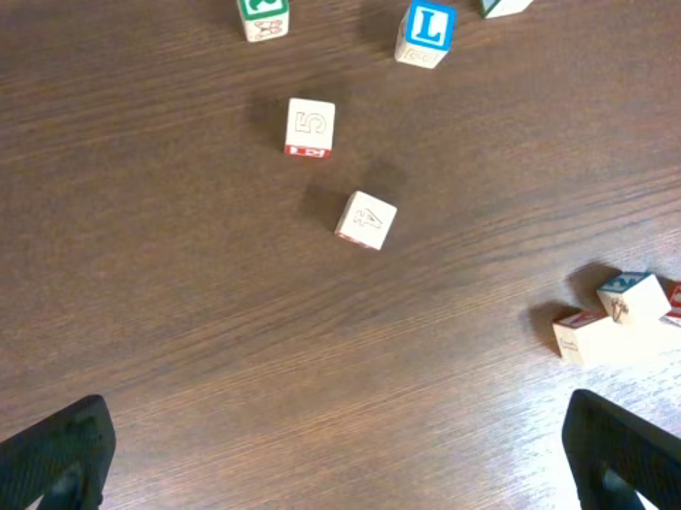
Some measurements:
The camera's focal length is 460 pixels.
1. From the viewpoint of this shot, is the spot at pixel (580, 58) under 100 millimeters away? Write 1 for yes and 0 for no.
0
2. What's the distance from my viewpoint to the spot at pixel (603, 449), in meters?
The camera is 0.081 meters from the spot at pixel (603, 449).
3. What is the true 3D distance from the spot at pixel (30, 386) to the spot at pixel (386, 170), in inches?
Best guess: 11.3 inches.
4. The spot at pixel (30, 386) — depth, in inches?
About 12.1 inches from the camera.
